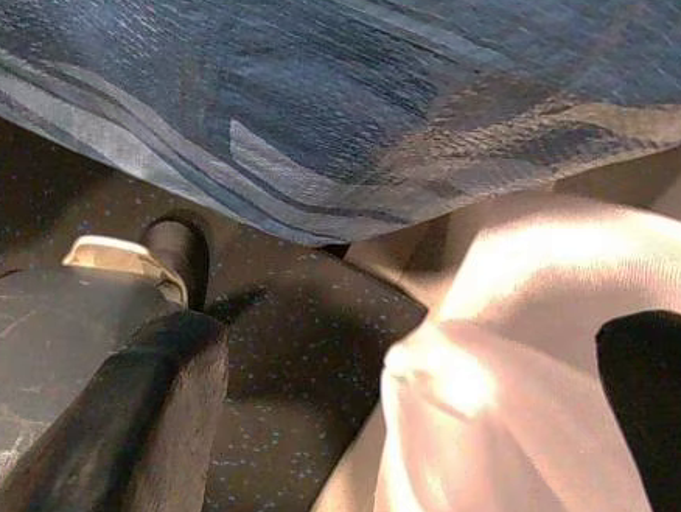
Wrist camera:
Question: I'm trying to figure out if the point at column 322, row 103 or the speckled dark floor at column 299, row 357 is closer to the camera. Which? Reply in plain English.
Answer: Between the point at column 322, row 103 and the speckled dark floor at column 299, row 357, the one that comes first in depth is the point at column 322, row 103.

